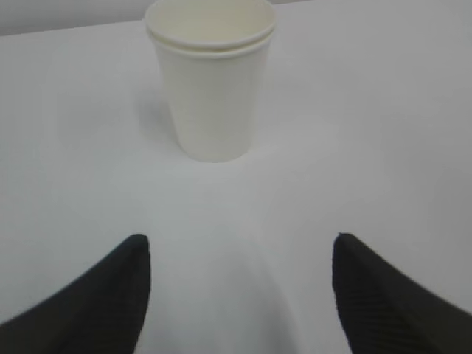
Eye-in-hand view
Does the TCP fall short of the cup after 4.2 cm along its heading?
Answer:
yes
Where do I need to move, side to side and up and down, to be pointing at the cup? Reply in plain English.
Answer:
Shift 0.6 cm left and 6.4 cm up.
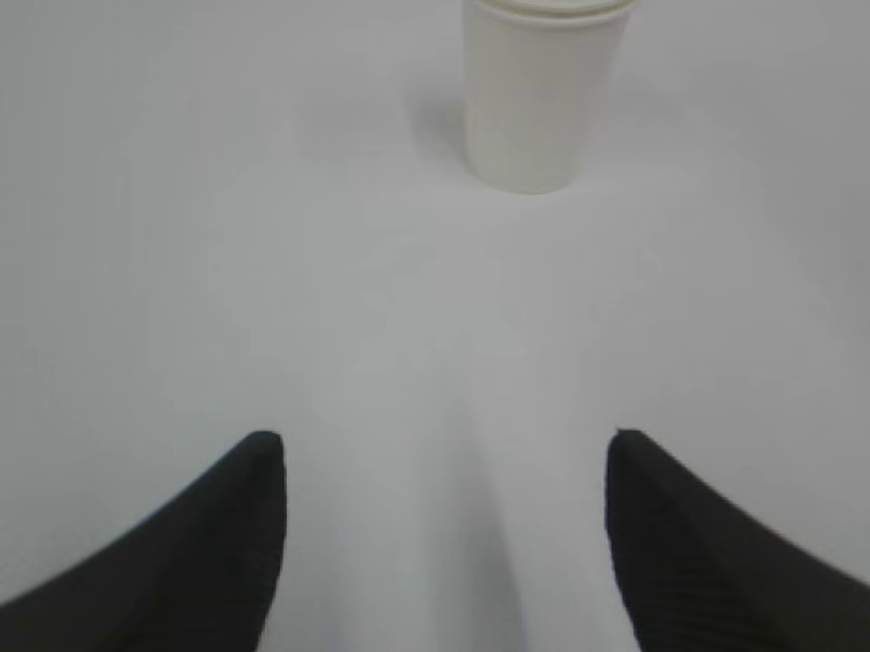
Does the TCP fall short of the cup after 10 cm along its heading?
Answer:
yes
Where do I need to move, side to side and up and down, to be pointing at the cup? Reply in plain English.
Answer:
Shift 3.5 cm right and 7.0 cm up.
